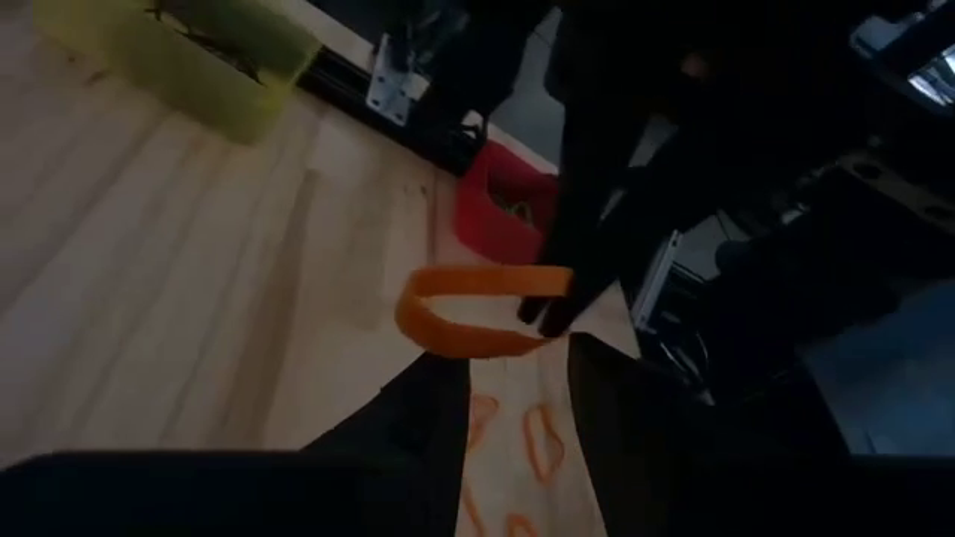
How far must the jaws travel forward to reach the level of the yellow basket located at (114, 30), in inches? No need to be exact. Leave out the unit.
12
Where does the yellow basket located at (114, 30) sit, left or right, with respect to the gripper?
left
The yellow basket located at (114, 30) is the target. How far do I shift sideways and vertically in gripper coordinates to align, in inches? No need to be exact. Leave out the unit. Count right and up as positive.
[-11, 4]
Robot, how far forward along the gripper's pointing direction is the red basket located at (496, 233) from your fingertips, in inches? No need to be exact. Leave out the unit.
16
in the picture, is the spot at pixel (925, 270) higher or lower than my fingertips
higher
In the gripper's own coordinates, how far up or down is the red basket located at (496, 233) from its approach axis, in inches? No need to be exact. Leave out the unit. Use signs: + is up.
-3
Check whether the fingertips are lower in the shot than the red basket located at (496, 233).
yes
